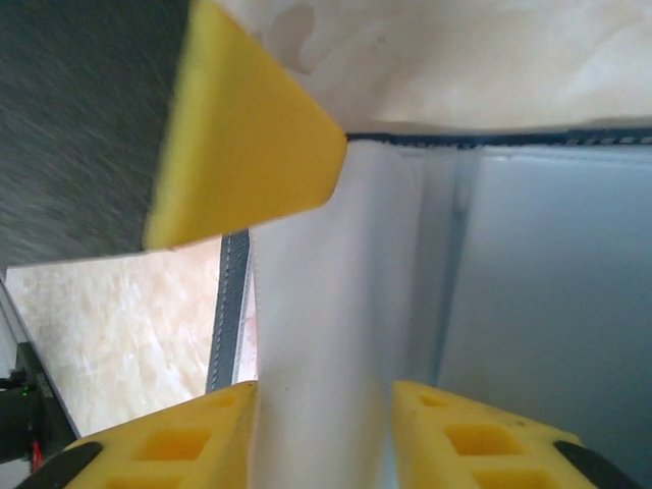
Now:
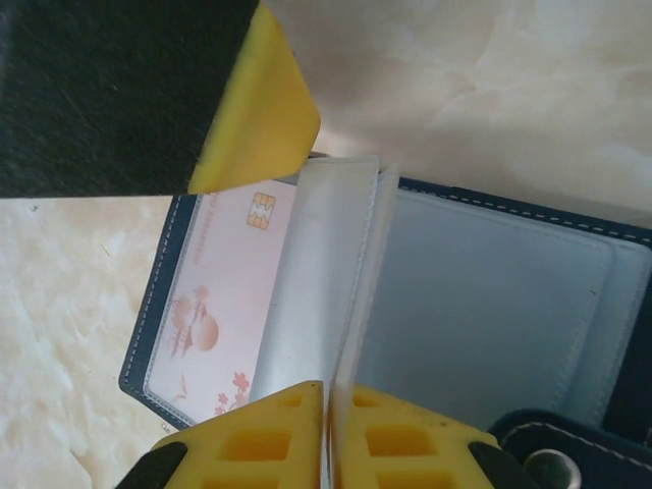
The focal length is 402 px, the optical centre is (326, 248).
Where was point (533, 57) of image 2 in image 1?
out of view
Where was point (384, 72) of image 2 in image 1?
[498, 32]
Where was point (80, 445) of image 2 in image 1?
hidden
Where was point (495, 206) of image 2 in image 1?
moved
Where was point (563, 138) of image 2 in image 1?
out of view
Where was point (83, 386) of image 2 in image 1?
hidden
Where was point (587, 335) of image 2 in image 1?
out of view
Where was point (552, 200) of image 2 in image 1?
out of view
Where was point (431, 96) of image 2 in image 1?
[570, 45]
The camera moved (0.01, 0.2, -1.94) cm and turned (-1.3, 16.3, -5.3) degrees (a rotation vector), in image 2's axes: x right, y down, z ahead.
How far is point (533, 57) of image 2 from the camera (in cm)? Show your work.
In image 1: out of view, so can't triangulate
Depth ~ 10.6 cm
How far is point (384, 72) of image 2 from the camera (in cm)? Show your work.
In image 1: (498, 32)
Lens distortion: small
Without the rotation = (498, 32) rotated by (1.3, -16.3, 5.3) degrees = (393, 49)
Disparity in y = 49 - 72 = -23 px
Pixels from centre = 49 - 248 = -199 px
Depth = (focal length * move down - pixels from centre * move ahead) / disparity = (402 * 0.2 - (-199) * (-1.94)) / (-23) = (80.4 - 386.06) / (-23) = -305.66 / (-23) = 13.3 cm
